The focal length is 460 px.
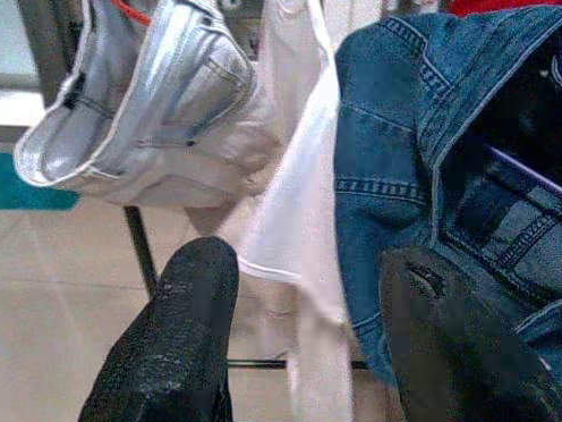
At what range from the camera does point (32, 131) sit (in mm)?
437

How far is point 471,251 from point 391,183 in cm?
7.7

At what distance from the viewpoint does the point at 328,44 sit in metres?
0.370

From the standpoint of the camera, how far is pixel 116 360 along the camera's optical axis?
0.212 ft

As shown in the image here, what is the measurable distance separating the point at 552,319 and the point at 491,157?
0.365 feet

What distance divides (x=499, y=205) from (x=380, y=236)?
84mm

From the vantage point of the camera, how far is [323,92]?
0.351m

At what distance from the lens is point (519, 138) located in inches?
12.14

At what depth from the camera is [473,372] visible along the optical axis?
63mm

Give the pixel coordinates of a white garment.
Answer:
[292,216]

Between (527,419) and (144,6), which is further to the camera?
(144,6)

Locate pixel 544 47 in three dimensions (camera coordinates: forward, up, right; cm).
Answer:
(26.2, 9.1, 14.7)

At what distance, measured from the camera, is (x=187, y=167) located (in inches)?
19.75

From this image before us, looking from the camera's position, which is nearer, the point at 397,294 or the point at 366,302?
the point at 397,294

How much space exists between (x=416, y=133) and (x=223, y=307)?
267 mm

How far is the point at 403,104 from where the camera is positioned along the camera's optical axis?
12.69 inches

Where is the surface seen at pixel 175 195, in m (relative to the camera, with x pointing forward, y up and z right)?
(0.548, 0.018, -0.126)

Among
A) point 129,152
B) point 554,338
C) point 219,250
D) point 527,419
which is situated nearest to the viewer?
point 527,419
